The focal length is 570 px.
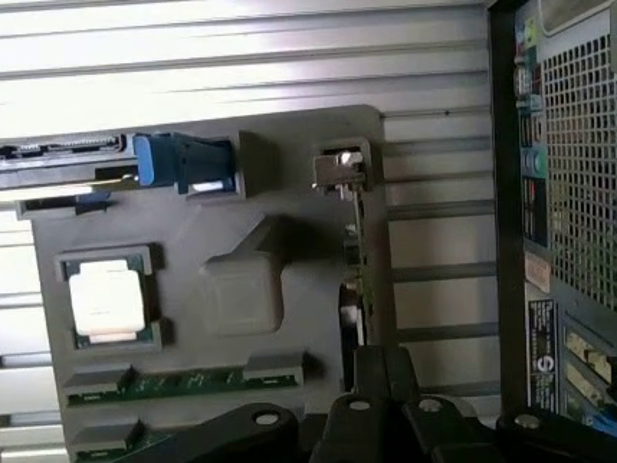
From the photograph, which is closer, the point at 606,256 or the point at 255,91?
the point at 606,256

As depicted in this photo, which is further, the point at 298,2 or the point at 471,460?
the point at 298,2

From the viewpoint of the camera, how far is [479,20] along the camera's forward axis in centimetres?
33.2

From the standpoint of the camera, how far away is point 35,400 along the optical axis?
1.247 feet

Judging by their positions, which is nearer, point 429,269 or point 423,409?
point 423,409

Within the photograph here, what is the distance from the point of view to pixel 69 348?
35.1cm

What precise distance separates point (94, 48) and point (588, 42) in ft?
0.917

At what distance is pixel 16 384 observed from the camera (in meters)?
0.380

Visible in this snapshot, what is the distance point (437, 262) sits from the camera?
35.4 cm

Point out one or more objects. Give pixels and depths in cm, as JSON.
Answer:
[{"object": "gpu", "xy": [353, 273], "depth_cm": 27.9}]

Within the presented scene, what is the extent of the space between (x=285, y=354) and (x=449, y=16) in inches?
9.06

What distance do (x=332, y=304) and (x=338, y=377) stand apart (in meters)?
0.047

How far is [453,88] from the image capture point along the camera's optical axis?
339 mm

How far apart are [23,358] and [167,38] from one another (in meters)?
0.227

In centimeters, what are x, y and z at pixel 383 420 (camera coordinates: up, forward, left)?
(-3.4, 10.3, -1.4)

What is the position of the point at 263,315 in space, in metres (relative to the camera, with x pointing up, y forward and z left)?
(-0.031, 0.211, 0.016)

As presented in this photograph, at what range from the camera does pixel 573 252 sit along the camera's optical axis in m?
0.261

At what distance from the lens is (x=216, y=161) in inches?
10.92
